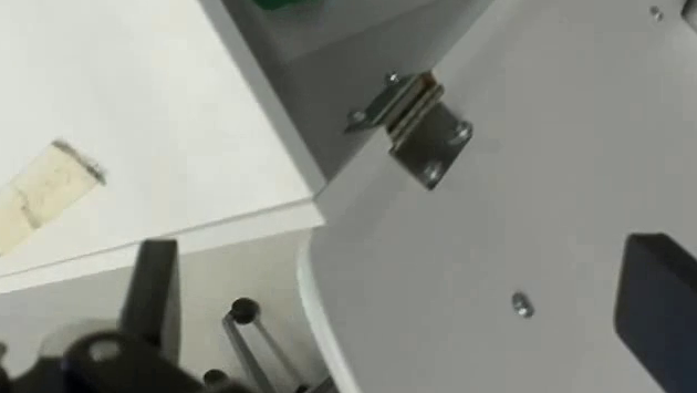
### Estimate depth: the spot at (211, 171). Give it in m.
0.269 m

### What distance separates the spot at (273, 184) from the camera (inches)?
10.1 in

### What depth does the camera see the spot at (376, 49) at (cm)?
41.3 cm

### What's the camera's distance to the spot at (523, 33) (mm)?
394 mm

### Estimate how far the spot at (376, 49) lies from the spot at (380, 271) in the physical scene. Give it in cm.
17.7 cm

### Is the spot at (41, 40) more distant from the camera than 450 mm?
Nope

